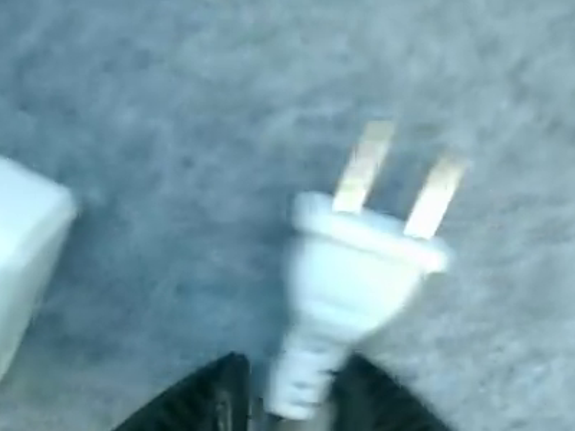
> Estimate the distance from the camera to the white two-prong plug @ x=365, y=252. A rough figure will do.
It's roughly 97 mm from the lens.
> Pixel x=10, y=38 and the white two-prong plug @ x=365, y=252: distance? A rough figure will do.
Close to 64 mm.
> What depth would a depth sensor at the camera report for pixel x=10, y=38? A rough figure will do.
That's 103 mm.
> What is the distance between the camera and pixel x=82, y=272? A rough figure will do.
Depth: 113 mm.
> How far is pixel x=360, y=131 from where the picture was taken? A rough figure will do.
I'd say 105 mm.
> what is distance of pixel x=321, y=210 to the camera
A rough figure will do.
About 98 mm.
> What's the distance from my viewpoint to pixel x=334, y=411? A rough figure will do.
Somewhere near 114 mm.
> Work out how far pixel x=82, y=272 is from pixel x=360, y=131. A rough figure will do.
Around 53 mm.
